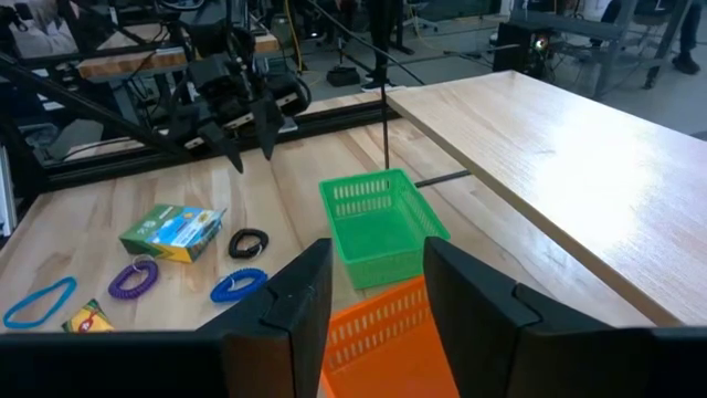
more distant: the spot at [584, 217] or the spot at [474, 139] ... spot at [474, 139]
the spot at [530, 18] camera distance (centimeters) ... 320.7
the spot at [234, 125] distance to camera (centimeters) ... 49.5
measured depth of the spot at [44, 167] (centimeters) ... 59.0
estimated depth of the spot at [580, 145] (centimeters) ... 31.7
the spot at [453, 29] distance to camera (centimeters) ... 457.8
